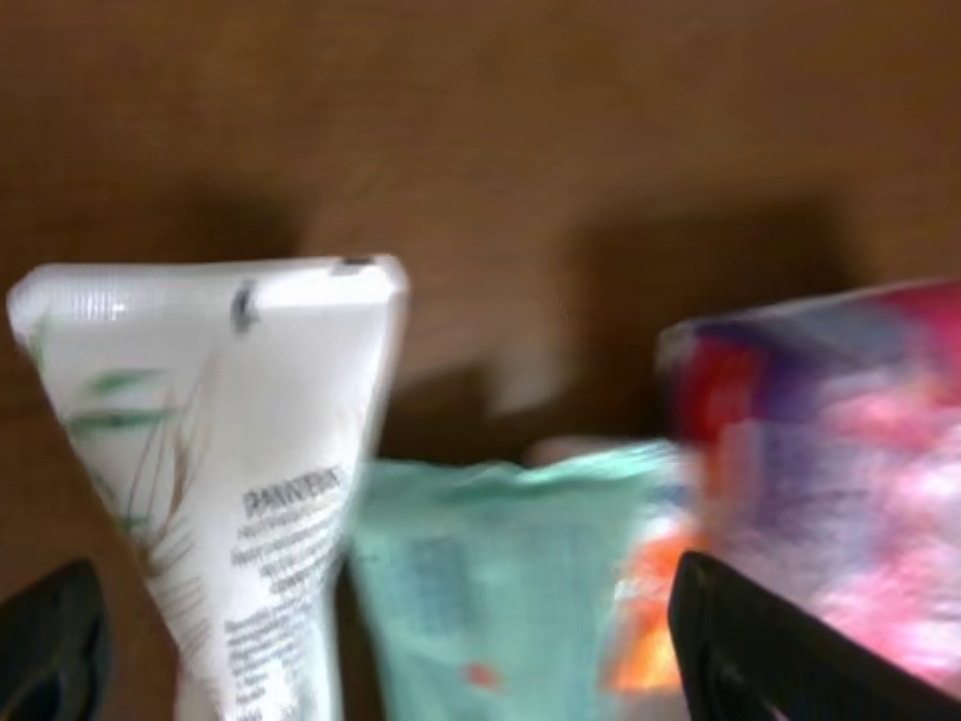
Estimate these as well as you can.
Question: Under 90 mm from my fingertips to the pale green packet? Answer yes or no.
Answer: Yes.

